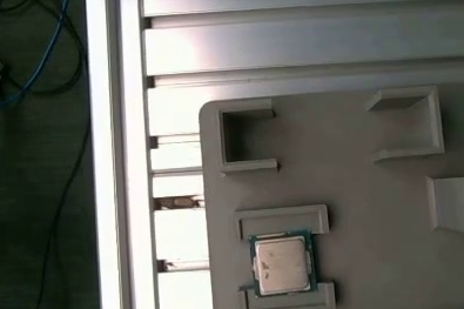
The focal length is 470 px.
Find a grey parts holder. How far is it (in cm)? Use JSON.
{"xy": [414, 105], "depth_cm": 28.9}
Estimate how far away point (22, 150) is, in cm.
114.3
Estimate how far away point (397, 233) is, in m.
0.294
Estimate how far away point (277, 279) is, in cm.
27.9
